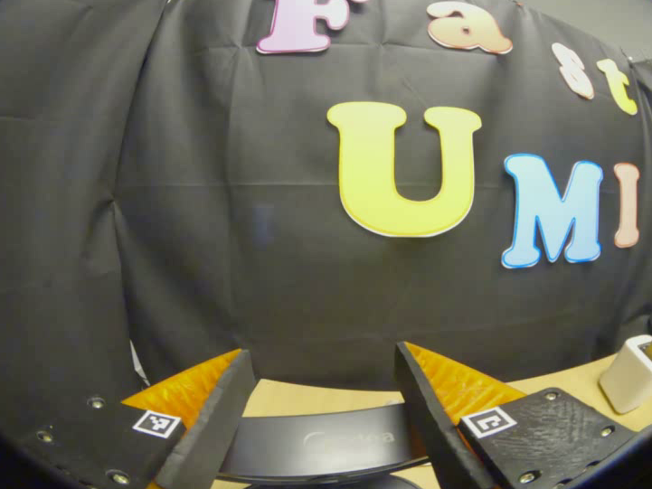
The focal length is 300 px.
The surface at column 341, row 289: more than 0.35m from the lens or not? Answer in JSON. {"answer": true}
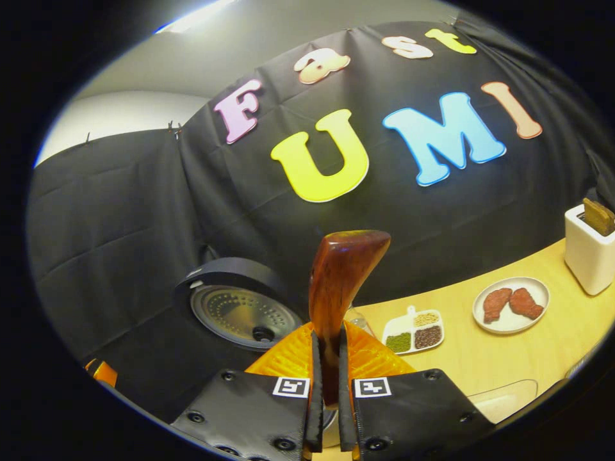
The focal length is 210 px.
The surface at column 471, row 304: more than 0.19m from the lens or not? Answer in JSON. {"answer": true}
